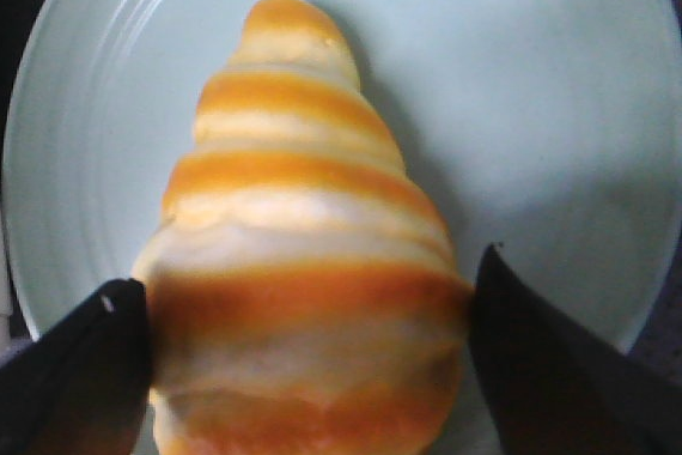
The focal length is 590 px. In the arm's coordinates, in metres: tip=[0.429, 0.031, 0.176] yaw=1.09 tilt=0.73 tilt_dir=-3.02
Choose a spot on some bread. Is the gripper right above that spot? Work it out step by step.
Bread: at (305, 280)
Going straight down, the gripper lands at: (310, 320)
Error right in the image ~ 0.003 m
Error up in the image ~ 0.007 m
Image right, in the arm's axes = (cos(yaw), sin(yaw)) = (cos(1.09), sin(1.09)) = (0.462, 0.887)
Image up, in the arm's axes = (-sin(yaw), cos(yaw)) = (-0.887, 0.462)
Move = error right * image right + error up * image up = 0.003 * (0.462, 0.887) + 0.007 * (-0.887, 0.462) = (-0.005, 0.006) m
Target = tip + move = (0.429, 0.031) + (-0.005, 0.006) = (0.424, 0.037) m
Length of the move = sqrt((-0.005)**2 + 0.006**2) = 0.008 m
Lined up (within 0.02 m)? 0.008 < 0.02, so yes
